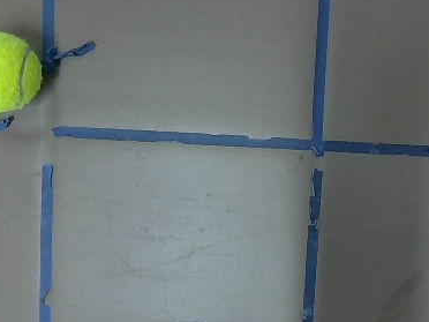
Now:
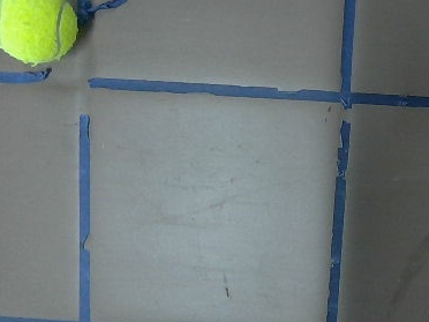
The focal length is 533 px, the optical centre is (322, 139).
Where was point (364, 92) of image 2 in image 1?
[336, 140]
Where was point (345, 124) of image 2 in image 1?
[317, 172]
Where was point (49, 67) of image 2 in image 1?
[11, 115]
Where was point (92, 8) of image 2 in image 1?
[58, 56]
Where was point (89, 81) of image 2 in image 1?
[53, 129]
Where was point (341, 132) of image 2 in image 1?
[313, 180]
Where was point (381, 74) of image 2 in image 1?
[352, 122]
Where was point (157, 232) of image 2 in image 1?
[122, 285]
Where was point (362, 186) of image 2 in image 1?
[335, 235]
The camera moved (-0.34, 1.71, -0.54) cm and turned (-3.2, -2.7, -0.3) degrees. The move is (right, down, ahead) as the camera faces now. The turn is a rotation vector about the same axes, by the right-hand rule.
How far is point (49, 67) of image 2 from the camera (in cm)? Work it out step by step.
Match in image 1: (11, 115)
Lens distortion: small
Without the rotation = (11, 115) rotated by (3.2, 2.7, 0.3) degrees = (43, 85)
Parallax in y = 85 - 67 = 18 px
Pixels from centre = 85 - 139 = -54 px
Depth = (focal length · move down - pixels from centre · move ahead) / parallax = (533 · 1.71 - (-54) · (-0.54)) / 18 = (911.43 - 29.16) / 18 = 882.27 / 18 = 49.0 cm
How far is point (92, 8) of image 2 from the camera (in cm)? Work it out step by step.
Match in image 1: (58, 56)
Lens distortion: small
Without the rotation = (58, 56) rotated by (3.2, 2.7, 0.3) degrees = (87, 26)
Parallax in y = 26 - 8 = 18 px
Pixels from centre = 26 - 139 = -113 px
Depth = (focal length · move down - pixels from centre · move ahead) / parallax = (533 · 1.71 - (-113) · (-0.54)) / 18 = (911.43 - 61.02) / 18 = 850.41 / 18 = 47.2 cm
